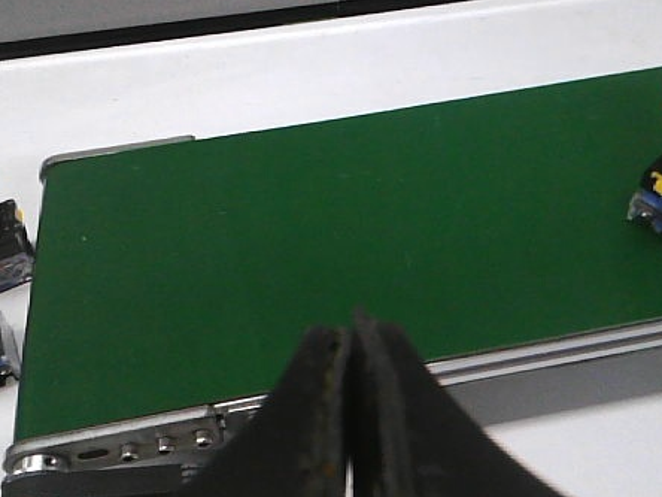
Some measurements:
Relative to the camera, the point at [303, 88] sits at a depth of 0.509 m.
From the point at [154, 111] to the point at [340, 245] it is 0.226 m.
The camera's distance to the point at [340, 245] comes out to 0.336 m.
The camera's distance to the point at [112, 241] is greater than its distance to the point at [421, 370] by 0.247 m.
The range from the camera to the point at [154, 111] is 0.500 m.
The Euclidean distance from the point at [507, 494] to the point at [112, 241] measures 0.301 m.
